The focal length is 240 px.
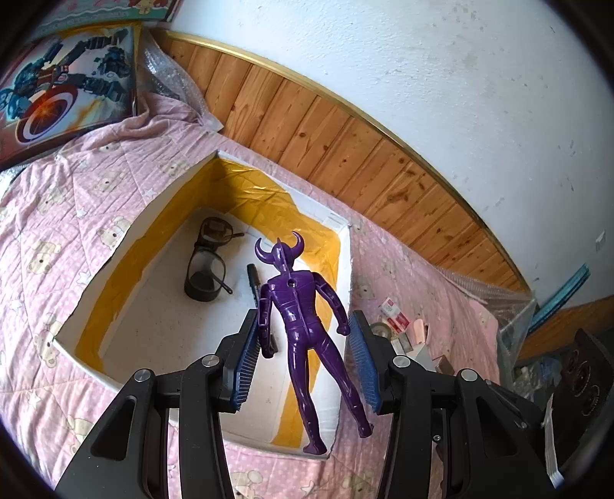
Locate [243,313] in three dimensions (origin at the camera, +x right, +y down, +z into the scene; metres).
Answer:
(-0.081, 0.080, 0.305)

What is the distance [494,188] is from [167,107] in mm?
901

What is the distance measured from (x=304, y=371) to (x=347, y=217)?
1.701 feet

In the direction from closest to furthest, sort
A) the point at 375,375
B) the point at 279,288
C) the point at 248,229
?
1. the point at 375,375
2. the point at 279,288
3. the point at 248,229

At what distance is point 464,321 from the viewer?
2.006 ft

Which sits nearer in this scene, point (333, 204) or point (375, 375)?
point (375, 375)

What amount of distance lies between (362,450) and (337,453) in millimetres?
45

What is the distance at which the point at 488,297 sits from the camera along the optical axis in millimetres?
706

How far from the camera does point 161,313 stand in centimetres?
24.6

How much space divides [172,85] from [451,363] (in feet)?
3.249

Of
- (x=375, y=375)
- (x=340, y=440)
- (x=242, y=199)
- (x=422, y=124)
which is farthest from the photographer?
(x=422, y=124)

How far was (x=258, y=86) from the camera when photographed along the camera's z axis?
18.10 inches

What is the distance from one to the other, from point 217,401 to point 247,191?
0.311 m

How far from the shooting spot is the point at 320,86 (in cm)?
44.0

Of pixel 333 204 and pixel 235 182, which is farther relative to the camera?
pixel 333 204

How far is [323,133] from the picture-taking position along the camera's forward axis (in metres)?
0.517

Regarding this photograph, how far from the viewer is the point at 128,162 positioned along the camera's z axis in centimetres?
33.5

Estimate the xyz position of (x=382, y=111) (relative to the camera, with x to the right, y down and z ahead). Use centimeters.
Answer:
(18.1, -32.9, 45.5)

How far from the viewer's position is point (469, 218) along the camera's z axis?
22.19 inches

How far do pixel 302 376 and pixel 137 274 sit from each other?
229 mm

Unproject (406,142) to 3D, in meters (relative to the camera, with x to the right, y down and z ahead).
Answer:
(0.248, -0.271, 0.488)

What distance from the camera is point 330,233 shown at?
0.362 m

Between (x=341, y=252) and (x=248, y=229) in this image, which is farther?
(x=248, y=229)
